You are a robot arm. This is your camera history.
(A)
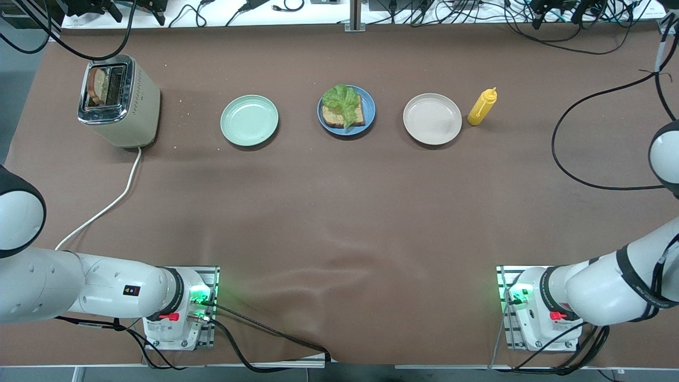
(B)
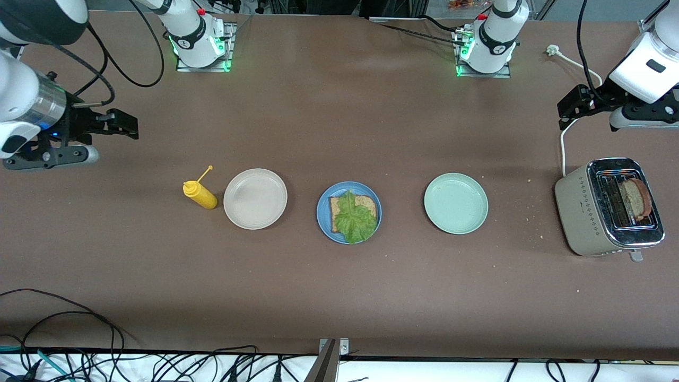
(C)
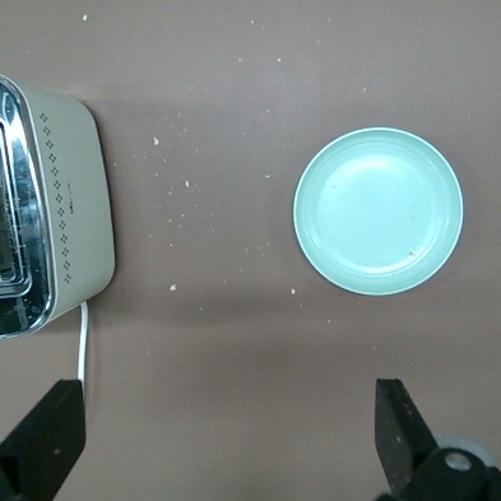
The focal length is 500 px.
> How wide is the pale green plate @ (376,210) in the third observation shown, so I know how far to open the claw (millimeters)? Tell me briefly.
I'd estimate 199 mm.
